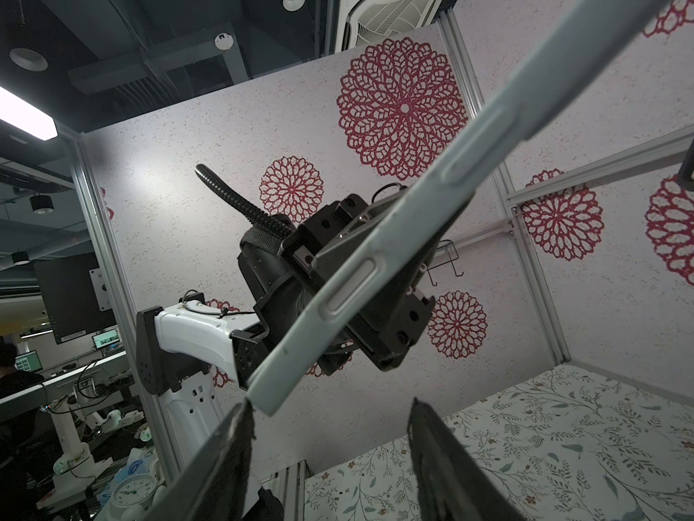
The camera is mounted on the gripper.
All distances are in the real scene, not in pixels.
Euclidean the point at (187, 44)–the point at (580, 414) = 120 in.
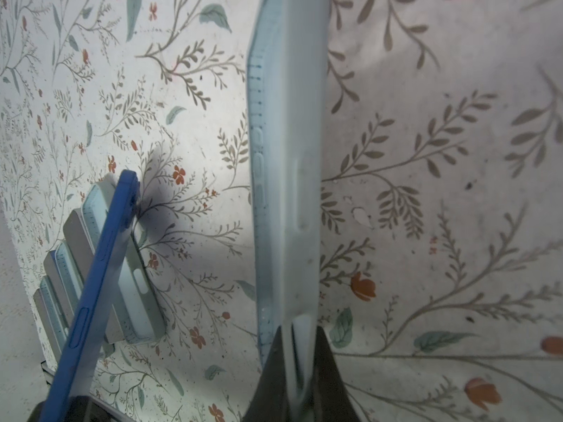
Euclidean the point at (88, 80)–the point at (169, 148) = 5 in.
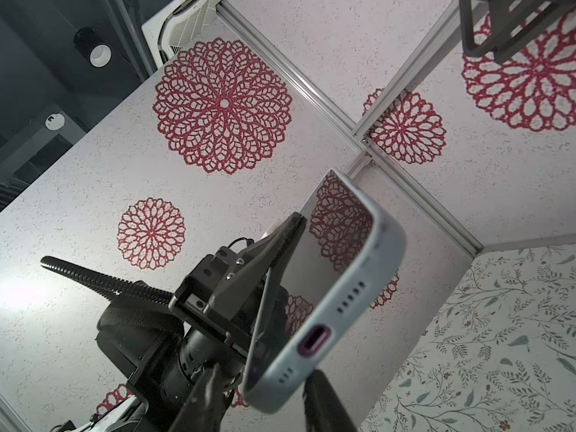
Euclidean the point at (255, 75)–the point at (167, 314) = 29 in.
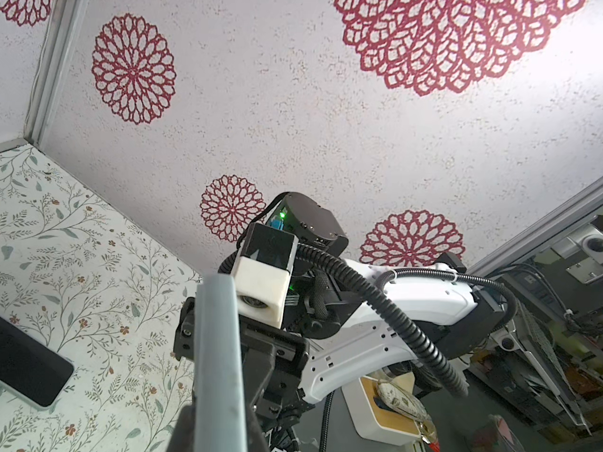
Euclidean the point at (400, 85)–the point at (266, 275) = 24 in.
